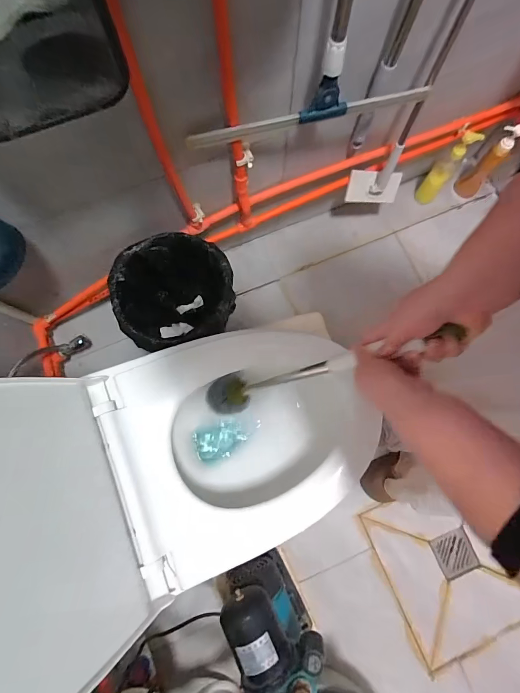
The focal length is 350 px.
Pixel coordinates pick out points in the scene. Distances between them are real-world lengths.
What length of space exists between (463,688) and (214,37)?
5.401ft

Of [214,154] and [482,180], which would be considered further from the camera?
[482,180]

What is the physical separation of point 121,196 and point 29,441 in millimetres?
643

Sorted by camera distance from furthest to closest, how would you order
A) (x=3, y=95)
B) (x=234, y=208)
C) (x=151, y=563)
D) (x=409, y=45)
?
(x=234, y=208) > (x=409, y=45) > (x=151, y=563) > (x=3, y=95)

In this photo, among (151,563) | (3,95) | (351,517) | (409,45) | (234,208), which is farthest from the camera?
(351,517)

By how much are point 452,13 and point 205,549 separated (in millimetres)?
975

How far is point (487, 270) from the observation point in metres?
0.321

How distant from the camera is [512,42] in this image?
2.488 feet

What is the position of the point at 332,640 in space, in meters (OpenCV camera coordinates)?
(0.183, 0.745, 0.896)

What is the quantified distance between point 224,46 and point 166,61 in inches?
3.45

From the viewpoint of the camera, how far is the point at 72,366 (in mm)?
1035

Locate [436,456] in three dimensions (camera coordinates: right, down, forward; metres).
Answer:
(0.150, 0.094, 0.301)

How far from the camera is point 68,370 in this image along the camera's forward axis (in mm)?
1040

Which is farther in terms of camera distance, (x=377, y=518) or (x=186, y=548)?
(x=377, y=518)

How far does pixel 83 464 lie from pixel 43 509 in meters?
0.125

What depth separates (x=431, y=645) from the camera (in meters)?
0.903

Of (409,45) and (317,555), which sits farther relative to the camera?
(317,555)

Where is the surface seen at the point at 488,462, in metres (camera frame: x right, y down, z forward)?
(0.178, 0.091, 0.275)

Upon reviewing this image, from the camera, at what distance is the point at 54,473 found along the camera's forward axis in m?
0.875

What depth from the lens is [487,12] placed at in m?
0.667

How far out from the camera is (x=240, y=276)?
3.585ft

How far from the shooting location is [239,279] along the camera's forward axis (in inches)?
43.02

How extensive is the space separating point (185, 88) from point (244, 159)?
0.608ft
